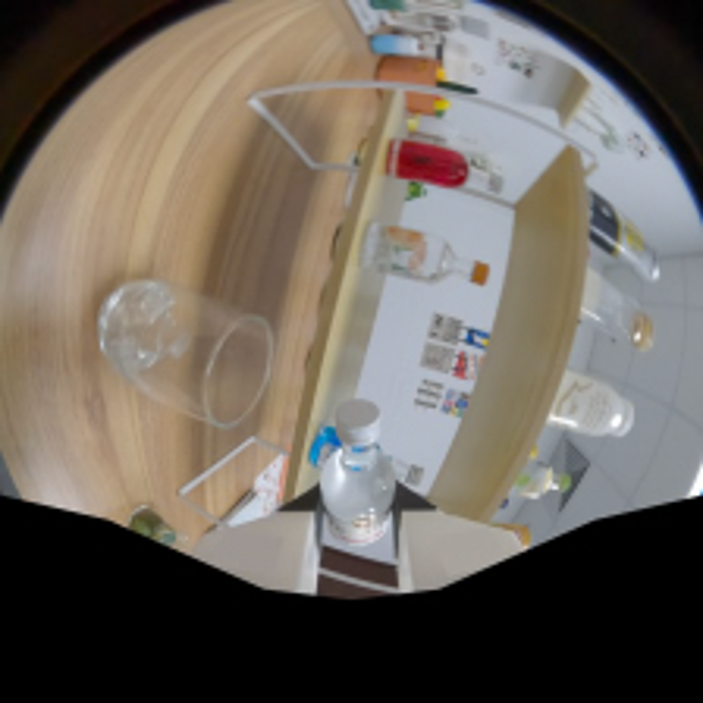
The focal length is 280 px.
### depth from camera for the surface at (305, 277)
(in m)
0.494 metres

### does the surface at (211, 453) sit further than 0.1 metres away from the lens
yes

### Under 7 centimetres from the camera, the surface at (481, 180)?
no

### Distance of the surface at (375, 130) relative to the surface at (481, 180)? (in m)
0.096 metres

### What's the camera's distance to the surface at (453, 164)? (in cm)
16.6 centimetres

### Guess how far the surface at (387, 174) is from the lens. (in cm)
20.0 centimetres

